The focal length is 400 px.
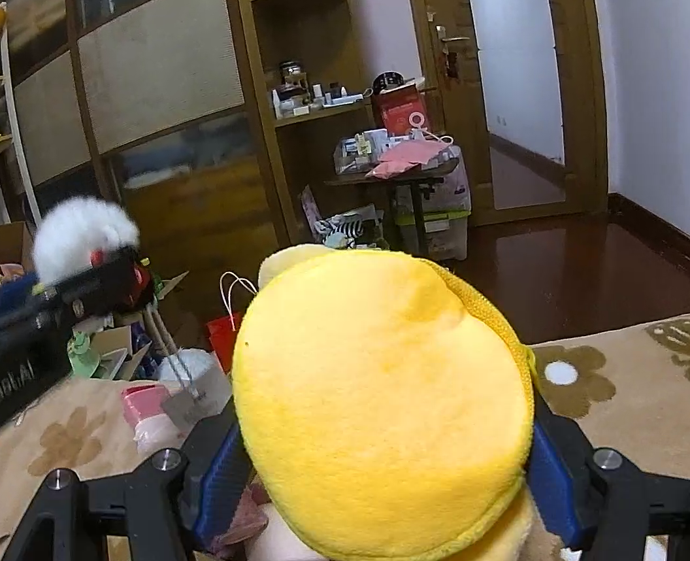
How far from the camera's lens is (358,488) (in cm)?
8.1

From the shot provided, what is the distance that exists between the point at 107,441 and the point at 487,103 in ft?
6.244

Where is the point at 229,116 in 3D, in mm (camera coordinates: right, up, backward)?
(-420, 570, -1302)

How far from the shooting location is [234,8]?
40.41 inches

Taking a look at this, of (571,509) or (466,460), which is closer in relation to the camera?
(571,509)

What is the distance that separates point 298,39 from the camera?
1.289m

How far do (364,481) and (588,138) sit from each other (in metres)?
2.118

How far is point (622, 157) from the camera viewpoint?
161.7cm

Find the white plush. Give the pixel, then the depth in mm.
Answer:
(82, 236), 148 mm

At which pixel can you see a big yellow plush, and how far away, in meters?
[383,409], 0.088 meters

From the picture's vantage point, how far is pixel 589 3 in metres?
1.336

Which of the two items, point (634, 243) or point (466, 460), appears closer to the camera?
point (466, 460)

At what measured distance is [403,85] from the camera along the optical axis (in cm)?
151.2

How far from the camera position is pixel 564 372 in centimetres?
36.0

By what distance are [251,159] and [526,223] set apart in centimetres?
136.9

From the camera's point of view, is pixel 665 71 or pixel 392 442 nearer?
pixel 392 442

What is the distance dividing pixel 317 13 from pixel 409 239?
36.95 inches

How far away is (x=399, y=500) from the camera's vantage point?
0.079 m

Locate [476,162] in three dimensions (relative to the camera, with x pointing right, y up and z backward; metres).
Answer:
(0.611, 0.557, -1.769)
